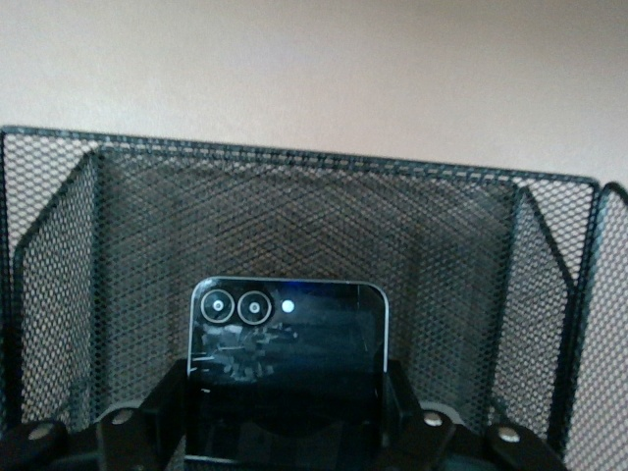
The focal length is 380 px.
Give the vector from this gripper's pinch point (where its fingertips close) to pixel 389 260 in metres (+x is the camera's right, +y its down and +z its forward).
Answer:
(0.053, -0.046, 0.060)

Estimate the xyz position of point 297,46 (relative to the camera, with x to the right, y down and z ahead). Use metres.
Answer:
(-0.010, -0.106, 0.209)

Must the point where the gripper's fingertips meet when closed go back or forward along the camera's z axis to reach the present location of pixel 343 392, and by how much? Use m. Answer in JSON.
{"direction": "back", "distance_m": 0.028}

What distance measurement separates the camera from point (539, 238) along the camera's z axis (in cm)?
20.8

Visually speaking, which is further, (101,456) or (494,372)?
(494,372)

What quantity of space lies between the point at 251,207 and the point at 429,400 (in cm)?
16.1

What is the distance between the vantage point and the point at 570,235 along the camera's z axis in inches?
7.15

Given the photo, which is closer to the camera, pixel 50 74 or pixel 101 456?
pixel 101 456

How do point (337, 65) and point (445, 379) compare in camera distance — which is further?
point (445, 379)

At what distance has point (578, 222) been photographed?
0.567 ft

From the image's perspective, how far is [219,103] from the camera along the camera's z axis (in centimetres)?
21.1

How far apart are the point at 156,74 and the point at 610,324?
31.1cm

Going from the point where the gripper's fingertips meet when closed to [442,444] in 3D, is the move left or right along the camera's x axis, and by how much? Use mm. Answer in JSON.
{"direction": "right", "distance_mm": 44}

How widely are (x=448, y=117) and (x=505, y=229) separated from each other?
74 millimetres

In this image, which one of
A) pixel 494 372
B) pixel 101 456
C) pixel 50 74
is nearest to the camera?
pixel 101 456

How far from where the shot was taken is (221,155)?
6.20 inches

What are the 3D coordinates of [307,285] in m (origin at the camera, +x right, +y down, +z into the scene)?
(-0.003, 0.017, 0.138)

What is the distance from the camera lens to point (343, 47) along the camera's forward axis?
0.211m

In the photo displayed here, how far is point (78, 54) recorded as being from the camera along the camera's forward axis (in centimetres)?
20.4

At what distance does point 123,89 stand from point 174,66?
0.102 feet

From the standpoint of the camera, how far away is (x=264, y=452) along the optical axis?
0.134 metres

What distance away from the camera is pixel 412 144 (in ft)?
0.716

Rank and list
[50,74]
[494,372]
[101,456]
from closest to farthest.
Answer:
1. [101,456]
2. [50,74]
3. [494,372]

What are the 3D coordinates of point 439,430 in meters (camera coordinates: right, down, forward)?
(0.034, 0.054, 0.105)

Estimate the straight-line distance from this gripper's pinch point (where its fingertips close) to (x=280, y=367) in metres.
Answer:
0.030

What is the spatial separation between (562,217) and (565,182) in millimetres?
42

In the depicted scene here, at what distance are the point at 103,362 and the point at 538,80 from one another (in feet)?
0.986
